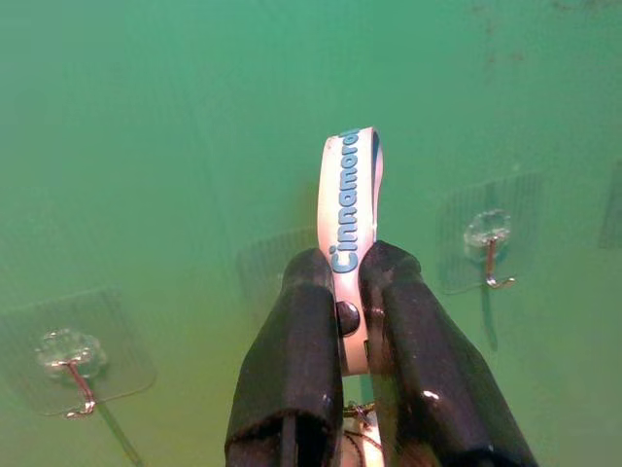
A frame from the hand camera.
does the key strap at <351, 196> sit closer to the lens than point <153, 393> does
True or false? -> true
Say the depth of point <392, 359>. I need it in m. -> 0.066 metres or so.
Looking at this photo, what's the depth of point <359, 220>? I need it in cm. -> About 9.4 centimetres from the camera.
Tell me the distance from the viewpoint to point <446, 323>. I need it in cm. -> 6.8 centimetres or so.
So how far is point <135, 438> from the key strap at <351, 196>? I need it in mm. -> I'd say 155 millimetres.
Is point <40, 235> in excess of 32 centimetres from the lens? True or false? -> false
